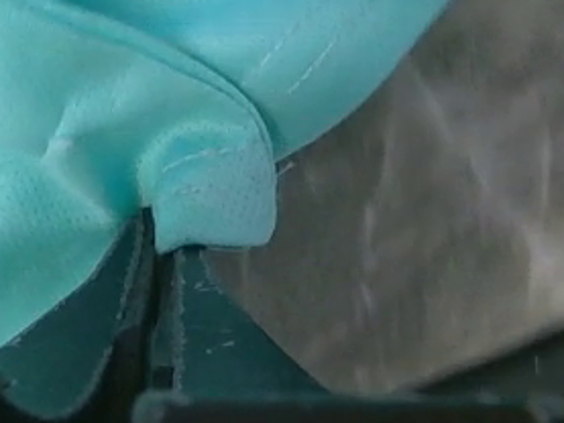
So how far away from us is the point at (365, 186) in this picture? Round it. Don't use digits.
sixteen centimetres

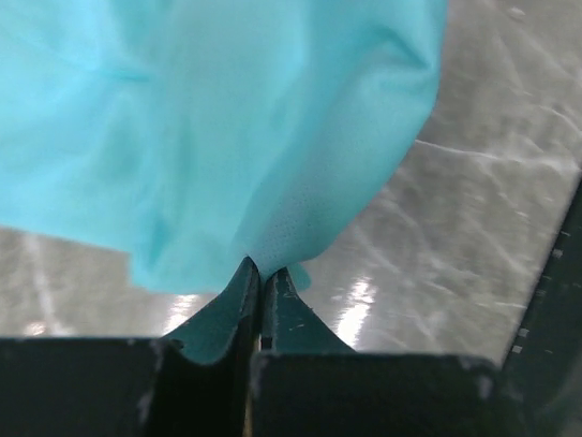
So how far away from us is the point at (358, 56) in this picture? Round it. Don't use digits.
twenty-four centimetres

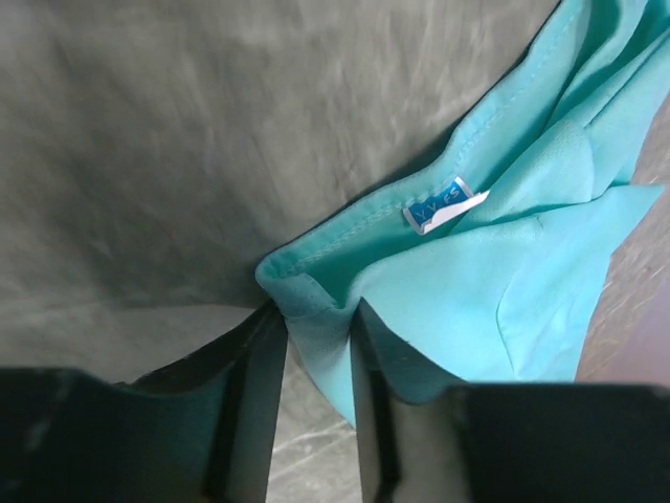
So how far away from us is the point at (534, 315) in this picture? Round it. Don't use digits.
twenty-six centimetres

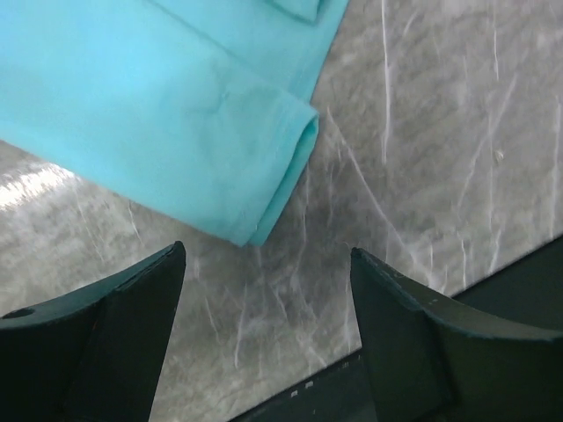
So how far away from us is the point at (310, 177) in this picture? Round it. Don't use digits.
twenty centimetres

